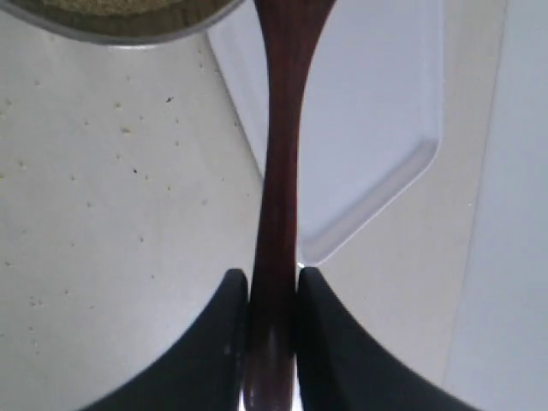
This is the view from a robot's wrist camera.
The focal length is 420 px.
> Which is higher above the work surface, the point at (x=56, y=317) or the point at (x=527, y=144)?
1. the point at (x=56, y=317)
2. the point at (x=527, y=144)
2.
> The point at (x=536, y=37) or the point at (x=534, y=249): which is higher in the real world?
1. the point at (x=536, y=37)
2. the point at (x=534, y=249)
2.
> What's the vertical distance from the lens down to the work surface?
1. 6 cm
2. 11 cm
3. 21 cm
3.
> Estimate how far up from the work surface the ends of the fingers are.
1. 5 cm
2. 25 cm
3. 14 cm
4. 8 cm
3.
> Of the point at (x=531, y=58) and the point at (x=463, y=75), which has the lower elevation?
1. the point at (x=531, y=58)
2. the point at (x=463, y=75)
2.
